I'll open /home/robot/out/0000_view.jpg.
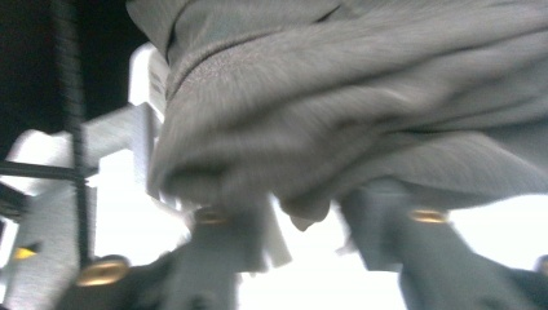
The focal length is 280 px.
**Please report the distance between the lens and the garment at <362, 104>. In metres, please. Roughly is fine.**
0.07

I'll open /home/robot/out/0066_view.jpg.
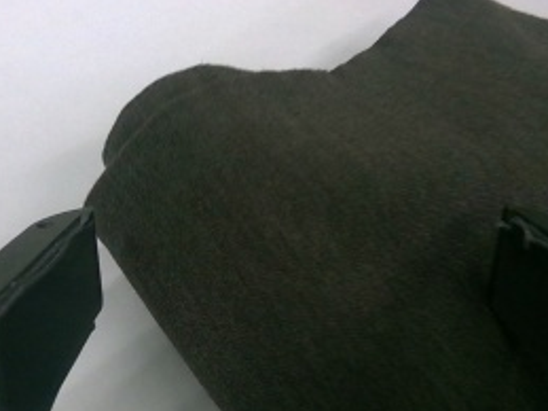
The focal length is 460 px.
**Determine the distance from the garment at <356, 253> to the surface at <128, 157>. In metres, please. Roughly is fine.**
0.06

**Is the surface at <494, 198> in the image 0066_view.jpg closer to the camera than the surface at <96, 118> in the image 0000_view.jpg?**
yes

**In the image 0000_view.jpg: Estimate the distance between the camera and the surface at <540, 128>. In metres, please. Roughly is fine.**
0.08

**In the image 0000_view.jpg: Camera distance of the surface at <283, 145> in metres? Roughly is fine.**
0.07

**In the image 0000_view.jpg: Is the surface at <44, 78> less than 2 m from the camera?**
yes

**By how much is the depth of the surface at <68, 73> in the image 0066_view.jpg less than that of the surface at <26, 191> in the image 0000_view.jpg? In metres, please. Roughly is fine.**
1.05

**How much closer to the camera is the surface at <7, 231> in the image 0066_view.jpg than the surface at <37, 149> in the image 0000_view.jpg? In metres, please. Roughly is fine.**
1.22

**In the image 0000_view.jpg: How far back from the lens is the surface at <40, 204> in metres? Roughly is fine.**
1.19

